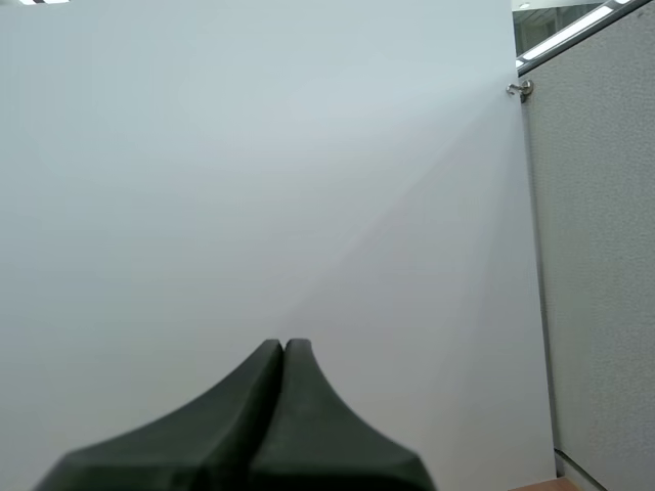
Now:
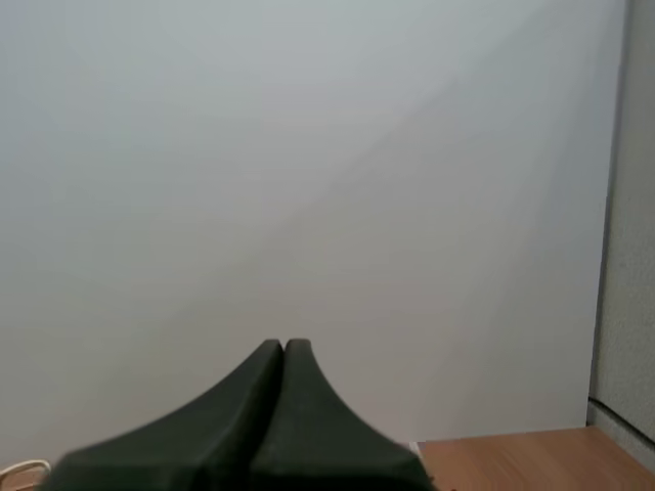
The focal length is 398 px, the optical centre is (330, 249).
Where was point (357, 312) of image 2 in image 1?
hidden
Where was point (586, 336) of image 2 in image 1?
[542, 399]
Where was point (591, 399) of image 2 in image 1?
[557, 451]
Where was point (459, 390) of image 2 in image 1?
[436, 463]
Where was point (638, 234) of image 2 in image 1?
[568, 310]
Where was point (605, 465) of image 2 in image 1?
out of view
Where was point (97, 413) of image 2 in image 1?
out of view
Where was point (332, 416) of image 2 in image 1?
on the gripper
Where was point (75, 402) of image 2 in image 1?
out of view
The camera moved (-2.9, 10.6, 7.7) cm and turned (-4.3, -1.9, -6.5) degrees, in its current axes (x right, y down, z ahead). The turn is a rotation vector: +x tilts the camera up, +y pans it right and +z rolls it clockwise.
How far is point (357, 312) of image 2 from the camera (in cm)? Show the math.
Same point in image 1: hidden, so can't triangulate
Depth ~ 50.9 cm
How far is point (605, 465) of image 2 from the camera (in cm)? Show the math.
Same point in image 1: out of view, so can't triangulate
Depth ~ 52.2 cm
